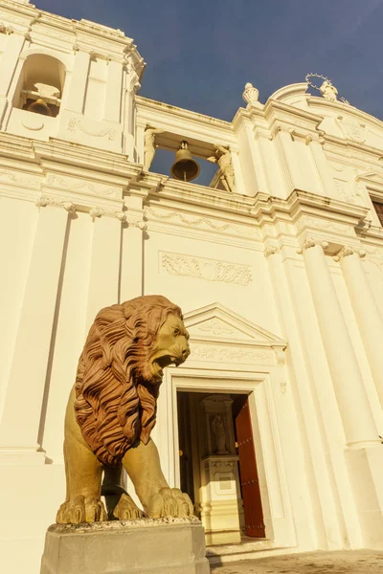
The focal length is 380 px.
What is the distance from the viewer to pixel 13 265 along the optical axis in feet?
20.2

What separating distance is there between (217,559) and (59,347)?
3.62 m

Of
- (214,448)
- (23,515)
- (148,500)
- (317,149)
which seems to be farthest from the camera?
(317,149)

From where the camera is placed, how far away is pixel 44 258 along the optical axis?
20.4ft

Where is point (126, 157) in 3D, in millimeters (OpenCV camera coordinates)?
(-1292, -2593, 7582)

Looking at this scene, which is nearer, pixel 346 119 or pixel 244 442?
pixel 244 442

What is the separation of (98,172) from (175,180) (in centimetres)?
189

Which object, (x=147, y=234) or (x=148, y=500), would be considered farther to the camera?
(x=147, y=234)

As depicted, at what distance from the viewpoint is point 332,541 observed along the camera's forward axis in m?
5.73

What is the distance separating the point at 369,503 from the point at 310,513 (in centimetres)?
90

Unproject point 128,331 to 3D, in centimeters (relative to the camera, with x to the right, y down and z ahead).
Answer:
(-40, 28, 241)

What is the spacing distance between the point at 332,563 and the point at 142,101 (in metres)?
10.4

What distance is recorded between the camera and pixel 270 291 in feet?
26.7

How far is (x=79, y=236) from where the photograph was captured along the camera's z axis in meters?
6.76

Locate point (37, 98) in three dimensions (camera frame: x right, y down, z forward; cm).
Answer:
(-389, -479, 961)

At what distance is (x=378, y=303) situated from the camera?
8891mm

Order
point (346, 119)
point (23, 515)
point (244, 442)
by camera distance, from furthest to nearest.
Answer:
point (346, 119) → point (244, 442) → point (23, 515)

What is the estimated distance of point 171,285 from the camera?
730 cm

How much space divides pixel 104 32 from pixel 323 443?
36.1 feet

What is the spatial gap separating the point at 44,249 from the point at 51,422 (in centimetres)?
278

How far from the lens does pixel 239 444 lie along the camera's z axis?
7.20 m

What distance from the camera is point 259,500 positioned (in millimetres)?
6355
